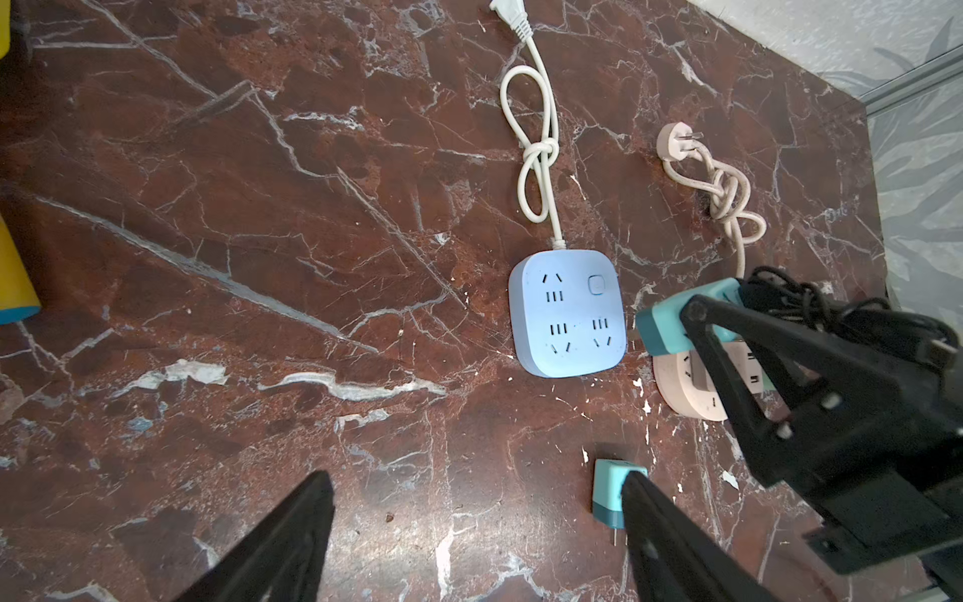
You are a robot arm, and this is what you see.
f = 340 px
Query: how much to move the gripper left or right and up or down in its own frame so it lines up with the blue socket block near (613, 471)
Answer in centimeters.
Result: The in-plane displacement from the gripper axis to the blue socket block near (613, 471) amounts to 11.4 centimeters right and 15.8 centimeters down.
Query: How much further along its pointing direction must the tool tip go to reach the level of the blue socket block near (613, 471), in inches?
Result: The along-axis distance from the fingertips to the blue socket block near (613, 471) works out to 5.1 inches.
